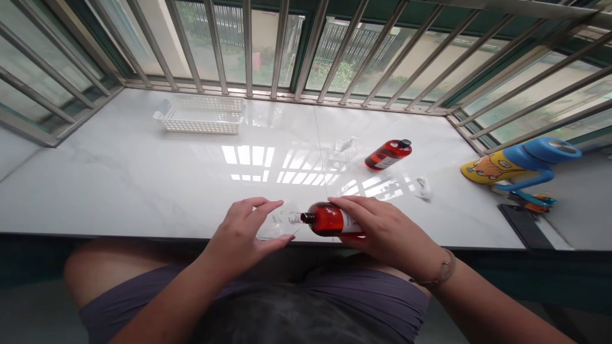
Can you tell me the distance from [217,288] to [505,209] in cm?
81.1

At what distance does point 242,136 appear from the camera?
93.7 centimetres

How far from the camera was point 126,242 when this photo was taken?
0.434m

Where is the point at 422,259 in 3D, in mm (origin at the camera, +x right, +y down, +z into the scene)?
(145, 146, 271)

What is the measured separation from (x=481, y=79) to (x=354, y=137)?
69.3cm

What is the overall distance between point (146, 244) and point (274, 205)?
453 millimetres

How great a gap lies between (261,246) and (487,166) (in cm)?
71.0

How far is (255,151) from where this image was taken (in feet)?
3.757

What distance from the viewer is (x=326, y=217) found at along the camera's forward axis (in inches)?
12.02

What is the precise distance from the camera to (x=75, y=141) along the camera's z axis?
418 mm

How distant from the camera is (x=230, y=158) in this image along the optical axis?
1.229 meters

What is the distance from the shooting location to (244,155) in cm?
119.6

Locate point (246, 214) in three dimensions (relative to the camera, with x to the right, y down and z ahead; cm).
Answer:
(-9.3, 8.6, 27.3)

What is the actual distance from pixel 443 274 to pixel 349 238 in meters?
0.119

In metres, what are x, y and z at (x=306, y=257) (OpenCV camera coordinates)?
(-0.009, 0.619, 1.066)

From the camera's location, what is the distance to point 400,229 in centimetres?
28.3

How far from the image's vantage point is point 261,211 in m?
0.281
